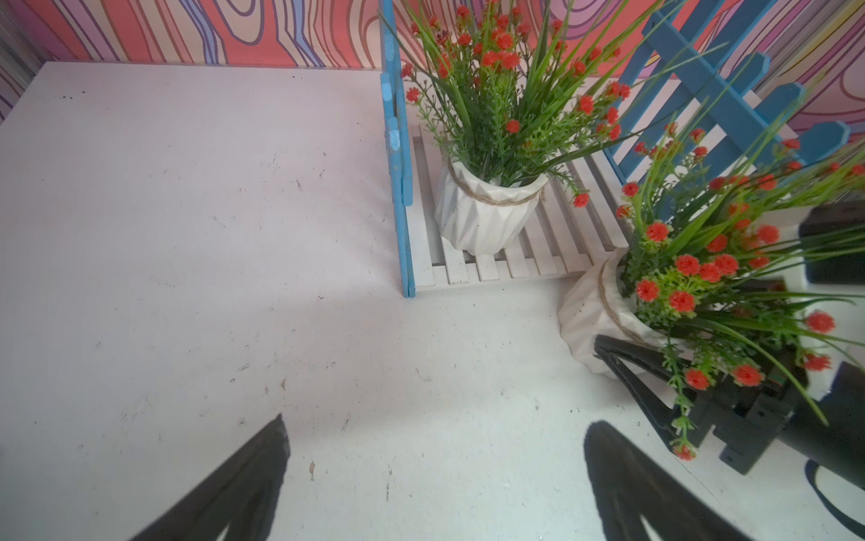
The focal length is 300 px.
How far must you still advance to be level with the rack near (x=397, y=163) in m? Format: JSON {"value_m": 0.101}
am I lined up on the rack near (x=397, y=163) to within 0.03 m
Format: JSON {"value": false}
